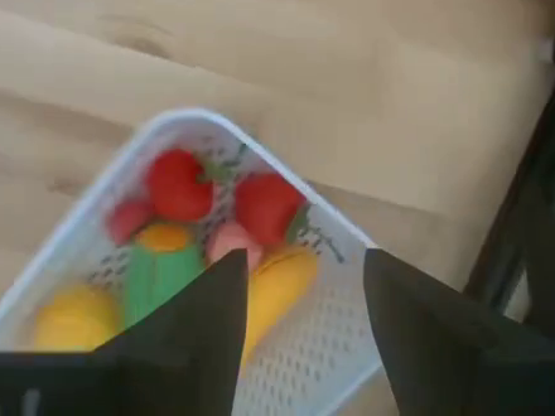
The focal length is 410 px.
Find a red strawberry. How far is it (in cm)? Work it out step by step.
Pixel: (179, 183)
Opposite edges: (162, 154), (195, 220)
Apparent span = √((195 - 162)² + (220 - 154)²) = 74 px
Physical span ≈ 4.0 cm
Distance from the camera = focal length · physical span / apparent span = 410 · 4.0 / 74 = 22.2 cm
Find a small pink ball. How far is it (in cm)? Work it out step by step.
Pixel: (230, 238)
Opposite edges: (209, 240), (261, 250)
Apparent span = √((261 - 209)² + (250 - 240)²) = 53 px
Physical span ≈ 3.1 cm
Distance from the camera = focal length · physical span / apparent span = 410 · 3.1 / 53 = 24.0 cm
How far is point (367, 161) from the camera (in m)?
0.249
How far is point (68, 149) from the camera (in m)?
0.233
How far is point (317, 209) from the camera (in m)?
0.246
